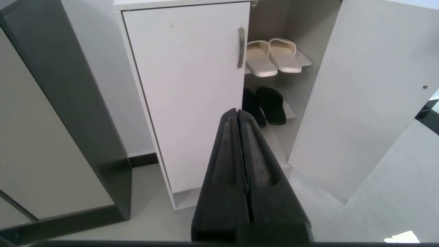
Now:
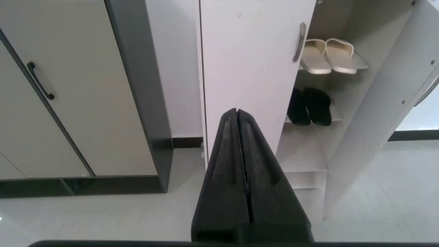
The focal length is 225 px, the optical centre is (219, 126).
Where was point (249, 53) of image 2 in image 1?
[189, 64]
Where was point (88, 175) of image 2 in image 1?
[29, 221]
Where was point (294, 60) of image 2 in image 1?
[239, 66]
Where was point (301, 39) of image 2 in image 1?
[242, 44]
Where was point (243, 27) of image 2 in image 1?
[178, 38]
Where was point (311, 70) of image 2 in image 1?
[258, 73]
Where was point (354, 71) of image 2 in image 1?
[299, 70]
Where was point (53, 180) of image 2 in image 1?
out of view
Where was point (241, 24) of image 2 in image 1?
[175, 34]
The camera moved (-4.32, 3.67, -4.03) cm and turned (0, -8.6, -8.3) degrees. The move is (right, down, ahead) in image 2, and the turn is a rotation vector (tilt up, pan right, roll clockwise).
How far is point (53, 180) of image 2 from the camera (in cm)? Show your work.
Same point in image 1: out of view, so can't triangulate
Estimated depth ≈ 88.4 cm
